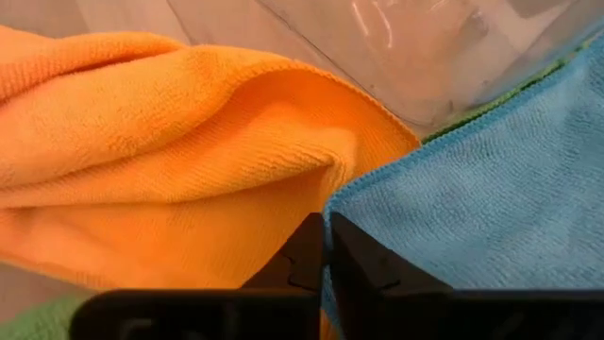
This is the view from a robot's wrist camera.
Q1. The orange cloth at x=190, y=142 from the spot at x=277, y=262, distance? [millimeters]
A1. 79

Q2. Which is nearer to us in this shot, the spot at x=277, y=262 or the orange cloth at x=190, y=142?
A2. spot at x=277, y=262

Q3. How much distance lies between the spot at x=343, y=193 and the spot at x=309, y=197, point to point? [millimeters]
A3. 17

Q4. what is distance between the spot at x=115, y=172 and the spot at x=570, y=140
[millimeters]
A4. 186

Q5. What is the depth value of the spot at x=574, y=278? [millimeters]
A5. 103

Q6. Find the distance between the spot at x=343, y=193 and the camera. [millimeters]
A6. 113

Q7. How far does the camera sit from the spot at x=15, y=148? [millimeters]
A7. 120

